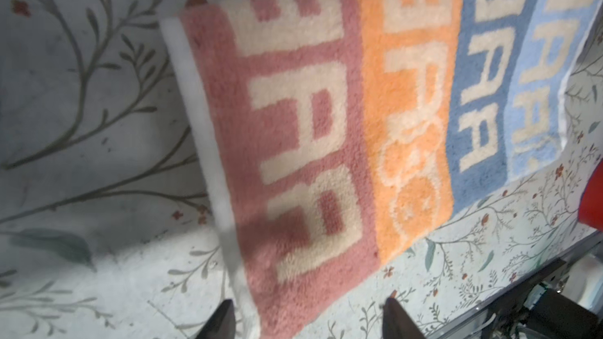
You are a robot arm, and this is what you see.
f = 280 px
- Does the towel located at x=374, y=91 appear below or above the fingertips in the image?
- The towel located at x=374, y=91 appears above the fingertips in the image.
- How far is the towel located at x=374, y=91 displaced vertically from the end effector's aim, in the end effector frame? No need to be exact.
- It's 58 mm up.
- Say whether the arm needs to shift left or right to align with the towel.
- From what I can see, right.
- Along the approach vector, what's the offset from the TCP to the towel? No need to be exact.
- The towel: 57 mm.
